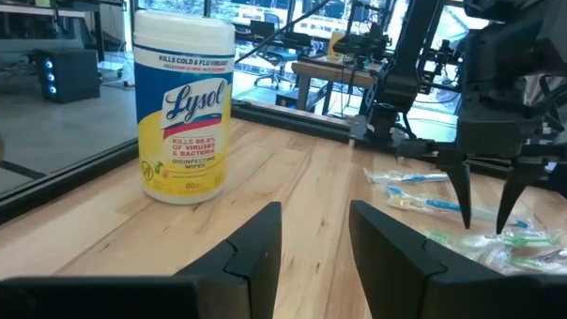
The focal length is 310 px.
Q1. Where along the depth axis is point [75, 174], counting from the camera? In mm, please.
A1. 381 mm

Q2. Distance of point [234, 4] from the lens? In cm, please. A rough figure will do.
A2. 451 cm

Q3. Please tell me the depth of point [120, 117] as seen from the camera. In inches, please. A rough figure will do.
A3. 120 in

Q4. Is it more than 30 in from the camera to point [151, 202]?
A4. No

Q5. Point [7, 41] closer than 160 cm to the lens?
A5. No

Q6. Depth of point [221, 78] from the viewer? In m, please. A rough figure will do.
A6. 0.33 m

